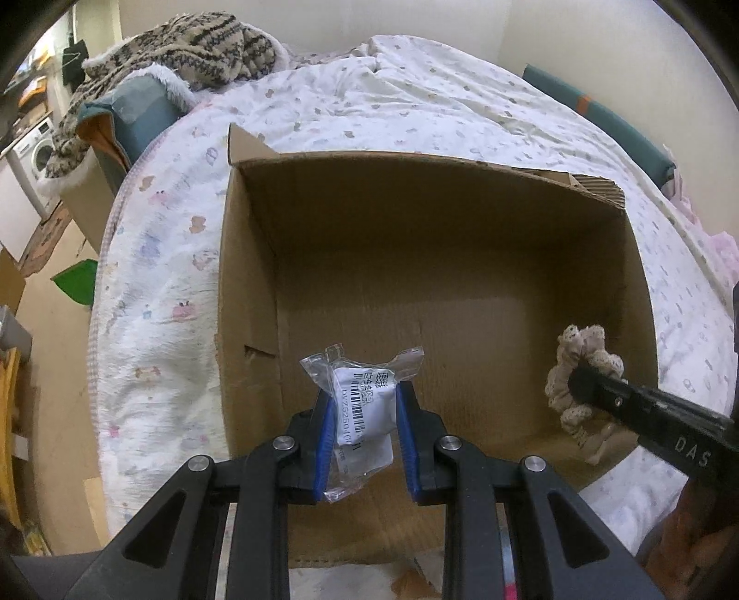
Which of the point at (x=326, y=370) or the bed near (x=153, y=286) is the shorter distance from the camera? Closer: the point at (x=326, y=370)
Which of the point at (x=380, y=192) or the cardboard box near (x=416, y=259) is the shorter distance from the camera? Closer: the point at (x=380, y=192)
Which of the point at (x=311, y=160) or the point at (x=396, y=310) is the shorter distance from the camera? Closer: the point at (x=311, y=160)
